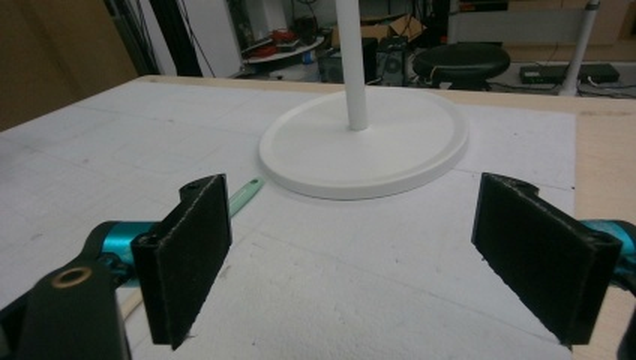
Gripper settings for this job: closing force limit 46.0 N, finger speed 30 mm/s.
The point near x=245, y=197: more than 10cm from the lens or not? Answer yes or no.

yes

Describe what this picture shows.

Two black gripper fingers reach over a white-covered table that holds a round white base with an upright pole, with a cluttered room behind it.

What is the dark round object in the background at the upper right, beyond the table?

A black stool seat

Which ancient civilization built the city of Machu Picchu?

The Inca civilization built Machu Picchu.

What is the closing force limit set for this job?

46.0 N

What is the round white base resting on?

The round white base is on the table with the white covering.

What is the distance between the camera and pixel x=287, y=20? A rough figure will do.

316cm

